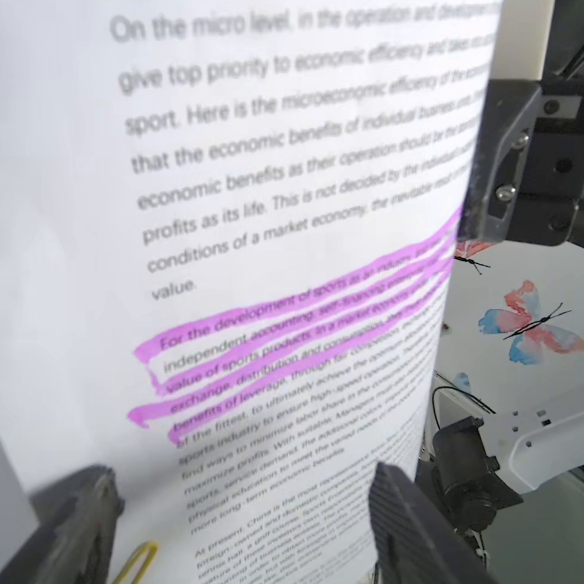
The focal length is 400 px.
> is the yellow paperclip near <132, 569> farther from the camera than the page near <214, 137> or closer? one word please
Farther
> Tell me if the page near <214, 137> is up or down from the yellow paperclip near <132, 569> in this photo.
Up
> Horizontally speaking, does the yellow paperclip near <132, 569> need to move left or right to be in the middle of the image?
Right
